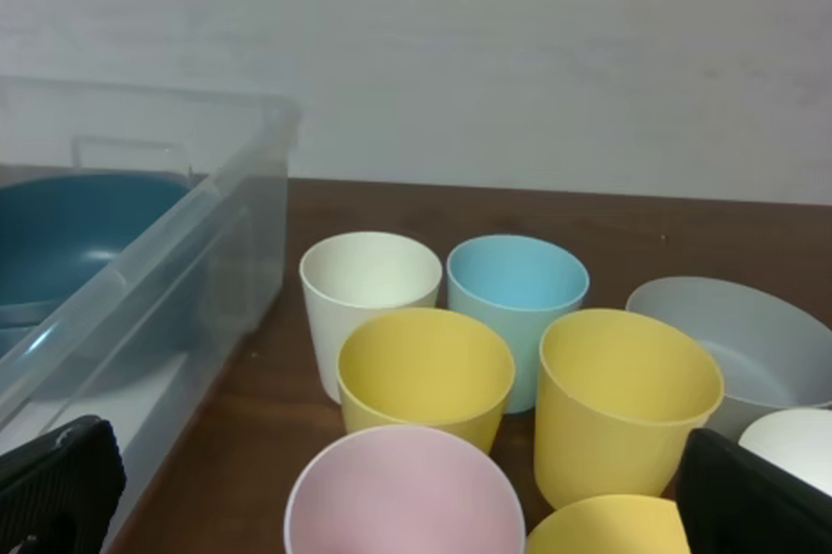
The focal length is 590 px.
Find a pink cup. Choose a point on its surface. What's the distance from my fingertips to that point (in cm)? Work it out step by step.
Where the fingertips would meet: at (388, 472), depth ~ 9.5 cm
Pink cup: at (405, 513), depth ~ 23.0 cm
Ahead = object depth - fingertip depth = 23.0 - 9.5 = 13.5 cm
Right of the fingertips ~ 0.6 cm
Down from the fingertips ~ 6.6 cm
Distance = sqrt(ahead**2 + right**2 + down**2) = sqrt(13.5**2 + 0.6**2 + 6.6**2) = 15.0 cm
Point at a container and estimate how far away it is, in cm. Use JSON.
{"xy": [221, 134], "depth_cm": 41.0}
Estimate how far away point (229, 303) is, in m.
0.333
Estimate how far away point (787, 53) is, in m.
0.522
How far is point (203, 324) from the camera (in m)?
0.300
